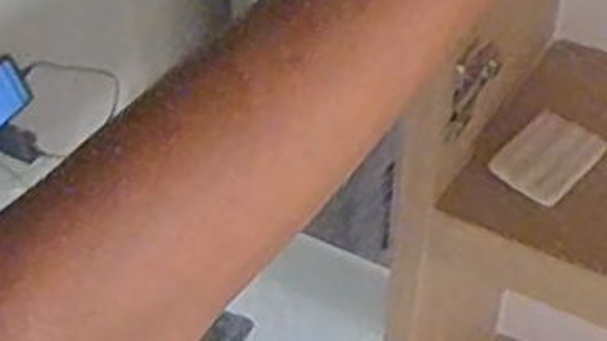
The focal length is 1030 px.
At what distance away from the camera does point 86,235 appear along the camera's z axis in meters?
0.299

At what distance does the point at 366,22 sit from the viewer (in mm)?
339

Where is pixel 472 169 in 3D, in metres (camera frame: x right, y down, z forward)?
(0.103, -0.001, 0.634)

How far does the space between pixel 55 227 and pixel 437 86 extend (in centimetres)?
28.8

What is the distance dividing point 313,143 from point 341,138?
1.2 centimetres

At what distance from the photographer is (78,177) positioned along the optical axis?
311 mm

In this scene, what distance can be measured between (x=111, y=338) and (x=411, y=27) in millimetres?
140

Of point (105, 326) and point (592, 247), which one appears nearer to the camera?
point (105, 326)

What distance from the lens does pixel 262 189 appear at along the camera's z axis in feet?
1.056

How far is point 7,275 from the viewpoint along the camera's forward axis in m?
0.293

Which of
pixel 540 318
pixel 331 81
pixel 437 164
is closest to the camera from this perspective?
pixel 331 81

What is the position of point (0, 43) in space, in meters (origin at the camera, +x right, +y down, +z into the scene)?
(-0.444, -0.186, 1.508)

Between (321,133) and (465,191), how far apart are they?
12.59 inches

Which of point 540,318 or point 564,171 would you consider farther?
point 540,318

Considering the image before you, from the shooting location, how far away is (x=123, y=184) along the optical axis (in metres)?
0.308

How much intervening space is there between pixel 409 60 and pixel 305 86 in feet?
0.147

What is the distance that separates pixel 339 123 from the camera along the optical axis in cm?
33.3

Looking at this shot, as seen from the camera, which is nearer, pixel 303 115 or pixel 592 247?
pixel 303 115

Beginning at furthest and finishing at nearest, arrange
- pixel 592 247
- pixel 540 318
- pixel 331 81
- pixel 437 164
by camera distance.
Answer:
pixel 540 318, pixel 592 247, pixel 437 164, pixel 331 81

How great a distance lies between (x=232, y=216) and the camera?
31.7cm

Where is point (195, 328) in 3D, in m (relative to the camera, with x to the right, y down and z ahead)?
(-0.035, 0.051, 0.333)

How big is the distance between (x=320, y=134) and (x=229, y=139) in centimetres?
3.3

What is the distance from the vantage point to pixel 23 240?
298 millimetres
